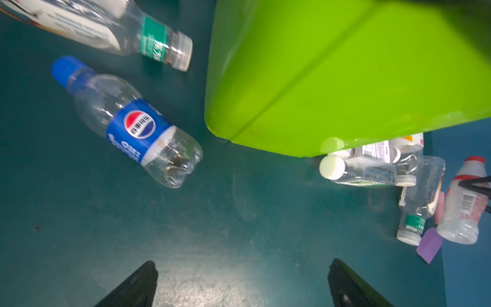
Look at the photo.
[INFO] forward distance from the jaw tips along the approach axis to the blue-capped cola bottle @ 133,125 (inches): 4.2
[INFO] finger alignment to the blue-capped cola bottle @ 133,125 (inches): left by 4.1; up by 1.9
